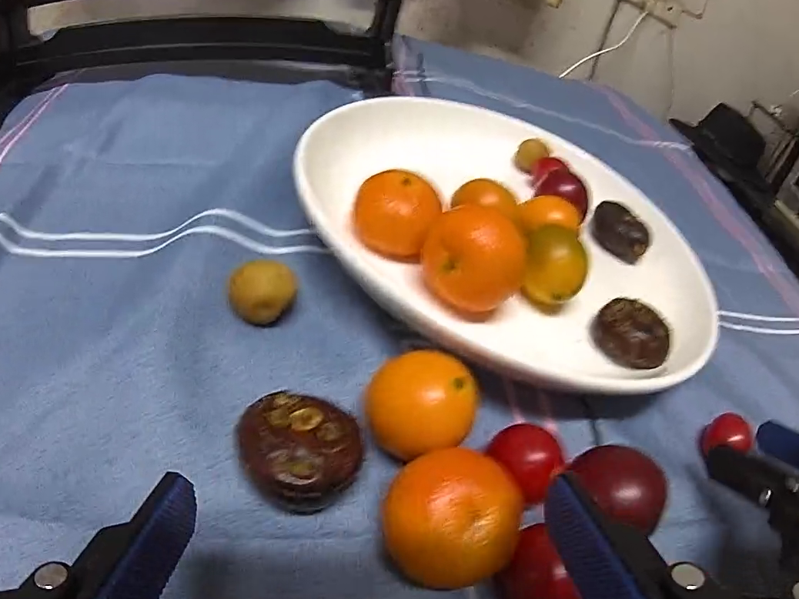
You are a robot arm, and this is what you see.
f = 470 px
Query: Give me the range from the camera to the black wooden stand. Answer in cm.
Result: 30.8 cm
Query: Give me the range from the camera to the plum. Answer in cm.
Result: 13.7 cm
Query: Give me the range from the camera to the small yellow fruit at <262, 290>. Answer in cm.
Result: 18.1 cm
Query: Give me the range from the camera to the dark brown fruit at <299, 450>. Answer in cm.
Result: 13.8 cm
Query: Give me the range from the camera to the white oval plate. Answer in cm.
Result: 25.6 cm
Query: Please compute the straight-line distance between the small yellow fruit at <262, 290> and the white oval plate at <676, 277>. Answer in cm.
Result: 25.2 cm
